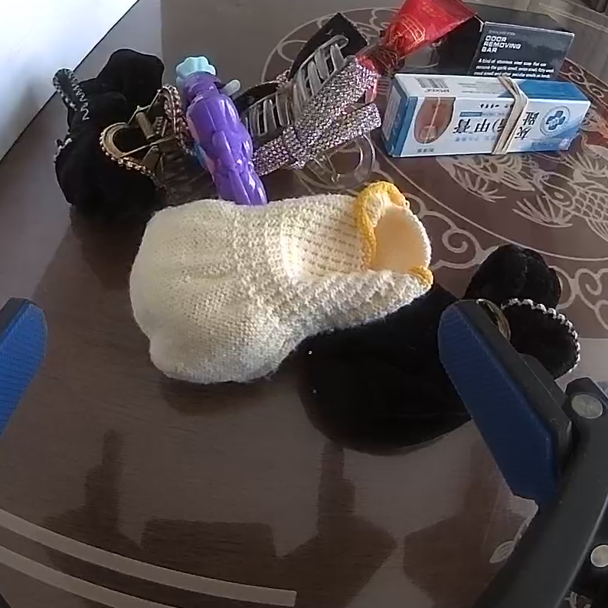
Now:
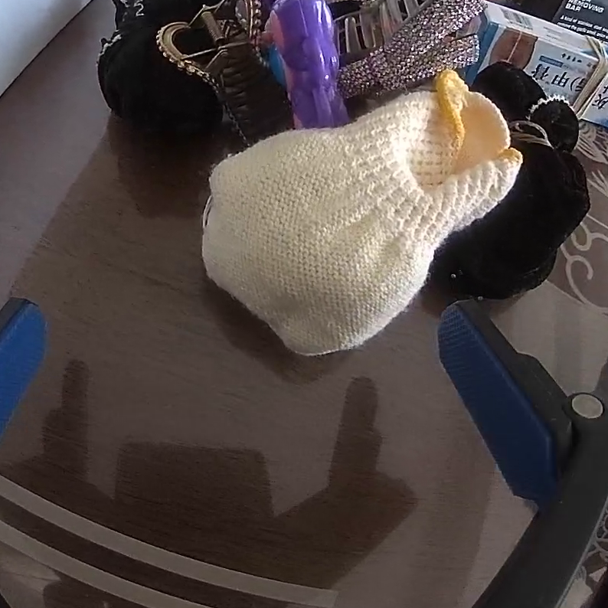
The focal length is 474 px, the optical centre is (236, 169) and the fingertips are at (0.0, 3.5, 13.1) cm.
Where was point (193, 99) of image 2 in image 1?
[135, 189]
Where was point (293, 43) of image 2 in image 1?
[205, 137]
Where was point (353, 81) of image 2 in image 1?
[271, 157]
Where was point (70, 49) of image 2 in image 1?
[31, 149]
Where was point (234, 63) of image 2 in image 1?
[169, 153]
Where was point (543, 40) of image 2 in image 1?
[460, 98]
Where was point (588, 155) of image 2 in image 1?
[513, 185]
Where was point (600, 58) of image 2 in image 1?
[516, 97]
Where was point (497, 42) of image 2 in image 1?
[419, 112]
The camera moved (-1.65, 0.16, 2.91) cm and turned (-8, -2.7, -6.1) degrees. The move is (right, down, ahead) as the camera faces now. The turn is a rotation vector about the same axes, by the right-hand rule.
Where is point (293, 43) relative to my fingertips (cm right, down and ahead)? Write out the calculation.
Match in image 1: (205, 137)
Lens distortion: small
Without the rotation = (205, 137) rotated by (8, 2.7, 6.1) degrees = (234, 68)
Shift in x = 234 − 293 = -59 px
Pixels from centre = 234 − 236 = -2 px
Depth = (focal length × move right − pixels from centre × move ahead) / shift = (474 × (-1.65) − (-2) × 2.91) / (-59) = (-782.1 − (-5.82)) / (-59) = -776.28 / (-59) = 13.2 cm
Right of the camera = (x − centre x) × depth / focal length = (293 − 236) × 13.2 / 474 = 1.6 cm
Down from the camera = (y − centre y) × depth / focal length = (43 − 169) × 13.2 / 474 = -3.5 cm
From the fingertips = (right, down, depth) − fingertips = (1.6, -3.5, 13.2) − (0.0, 3.5, 13.1) = (1.6, -7.0, 0.1) cm
If I closed now, would that point be between the fingertips? no
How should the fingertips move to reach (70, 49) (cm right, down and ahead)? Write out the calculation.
Match in image 1: (31, 149)
Lens distortion: too large to triangulate
Depth ≈ 20.6 cm
Right of the camera ≈ -7.7 cm
Down from the camera ≈ -5.6 cm
From the fingertips = (right, down, depth) − fingertips = (-7.7, -5.6, 20.6) − (0.0, 3.5, 13.1) = (-7.7, -9.1, 7.5) cm
If I closed now, would that point be between the fingertips? no
